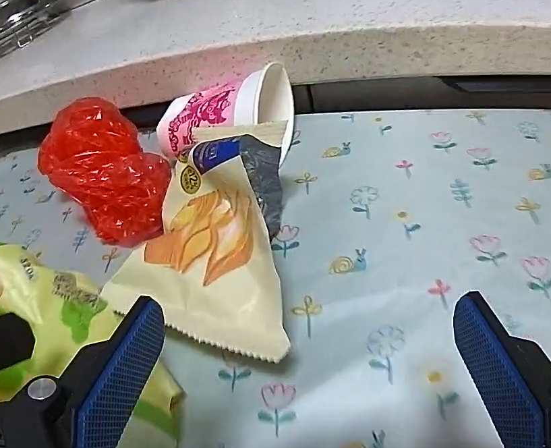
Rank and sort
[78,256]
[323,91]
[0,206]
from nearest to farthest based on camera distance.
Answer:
[78,256] < [323,91] < [0,206]

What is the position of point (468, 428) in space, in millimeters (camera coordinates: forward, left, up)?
(138, -73, -82)

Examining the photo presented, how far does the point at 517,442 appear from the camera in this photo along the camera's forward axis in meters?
0.069

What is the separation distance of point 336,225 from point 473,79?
0.526ft

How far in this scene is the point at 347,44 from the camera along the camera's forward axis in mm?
271

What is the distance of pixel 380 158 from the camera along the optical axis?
0.263 meters

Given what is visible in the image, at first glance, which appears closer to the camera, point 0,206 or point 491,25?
point 491,25

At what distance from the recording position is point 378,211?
0.231 m

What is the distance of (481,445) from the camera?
0.131 metres

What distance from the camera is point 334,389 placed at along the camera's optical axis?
16.5 cm

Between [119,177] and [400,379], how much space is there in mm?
189

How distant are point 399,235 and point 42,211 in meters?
0.284

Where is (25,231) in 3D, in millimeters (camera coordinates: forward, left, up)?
(303, 207, -10)

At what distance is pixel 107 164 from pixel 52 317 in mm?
104

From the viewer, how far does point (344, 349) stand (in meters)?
0.177

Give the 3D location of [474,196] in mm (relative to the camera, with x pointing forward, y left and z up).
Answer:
(220, -113, 14)

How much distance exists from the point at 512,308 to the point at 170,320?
15.4 centimetres

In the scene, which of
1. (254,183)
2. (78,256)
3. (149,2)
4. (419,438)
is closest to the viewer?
(419,438)

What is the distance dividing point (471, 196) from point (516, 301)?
7.5 centimetres

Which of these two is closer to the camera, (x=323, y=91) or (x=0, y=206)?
(x=323, y=91)

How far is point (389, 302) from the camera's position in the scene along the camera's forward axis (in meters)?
0.188

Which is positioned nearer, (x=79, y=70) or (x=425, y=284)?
(x=425, y=284)

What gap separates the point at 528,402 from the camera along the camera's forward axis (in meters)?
0.068
